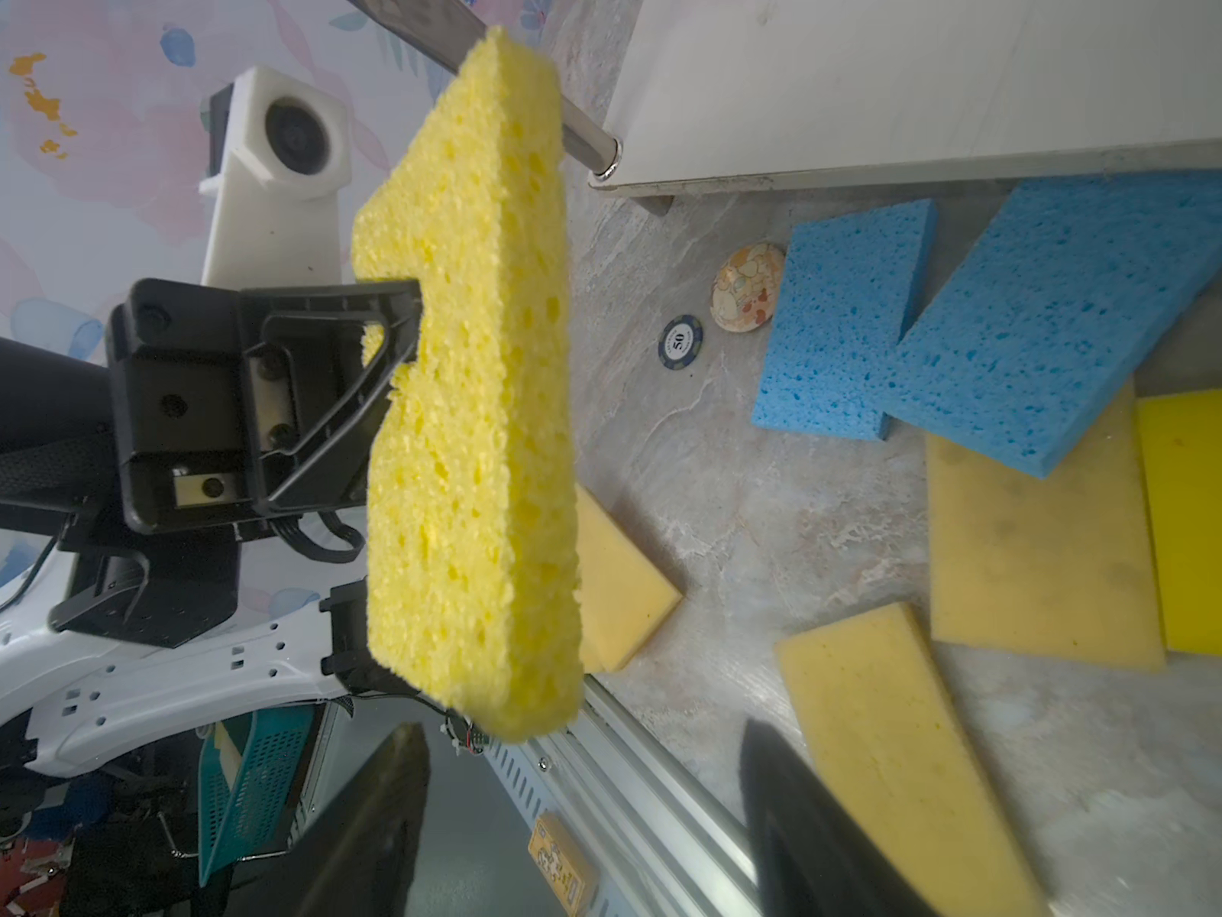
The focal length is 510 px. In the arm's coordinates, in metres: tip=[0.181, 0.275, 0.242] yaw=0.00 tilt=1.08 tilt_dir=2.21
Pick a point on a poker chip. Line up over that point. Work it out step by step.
Poker chip: at (680, 341)
Spot straight below the gripper: (923, 684)
Gap right in the picture ≈ -0.123 m
Gap up in the picture ≈ 0.220 m
Picture right, in the arm's axes = (cos(yaw), sin(yaw)) = (cos(0.00), sin(0.00)) = (1.000, 0.000)
Picture up, in the arm's axes = (-sin(yaw), cos(yaw)) = (0.000, 1.000)
Move = gap right × picture right + gap up × picture up = -0.123 × (1.000, 0.000) + 0.220 × (0.000, 1.000) = (-0.123, 0.220) m
New position = tip + move = (0.181, 0.275) + (-0.123, 0.220) = (0.058, 0.495) m
Distance to move = √((-0.123)² + 0.220²) = 0.252 m
Lined up before moving (within 0.02 m)? 0.252 ≥ 0.02, so no
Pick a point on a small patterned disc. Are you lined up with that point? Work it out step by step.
Small patterned disc: at (748, 284)
Spot straight below the gripper: (923, 684)
Gap right in the picture ≈ -0.060 m
Gap up in the picture ≈ 0.231 m
Picture right, in the arm's axes = (cos(yaw), sin(yaw)) = (cos(0.00), sin(0.00)) = (1.000, 0.000)
Picture up, in the arm's axes = (-sin(yaw), cos(yaw)) = (0.000, 1.000)
Move = gap right × picture right + gap up × picture up = -0.060 × (1.000, 0.000) + 0.231 × (0.000, 1.000) = (-0.060, 0.231) m
New position = tip + move = (0.181, 0.275) + (-0.060, 0.231) = (0.121, 0.506) m
Distance to move = √((-0.060)² + 0.231²) = 0.239 m
Lined up (within 0.02 m)? 0.239 ≥ 0.02, so no
